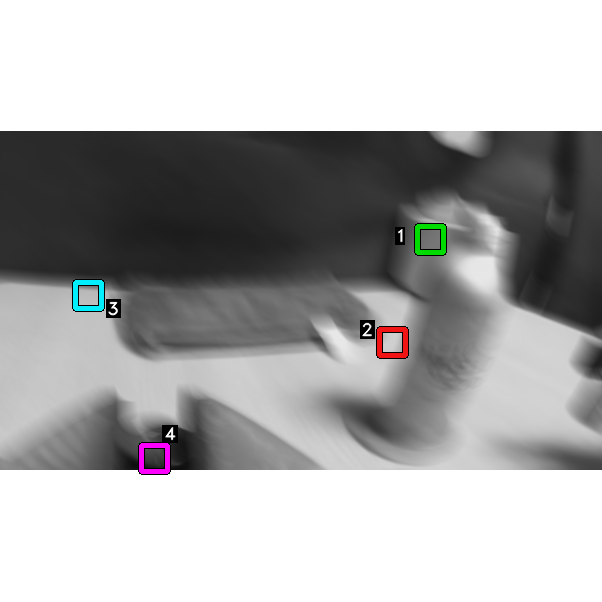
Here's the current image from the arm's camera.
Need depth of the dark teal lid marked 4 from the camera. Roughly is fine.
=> Around 4 inches.
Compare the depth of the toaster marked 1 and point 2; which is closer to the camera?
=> Point 2.
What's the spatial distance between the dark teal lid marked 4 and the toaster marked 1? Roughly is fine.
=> Around 26 inches.
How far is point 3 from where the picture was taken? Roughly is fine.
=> Around 19 inches.
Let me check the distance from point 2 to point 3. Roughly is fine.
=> Around 17 inches.
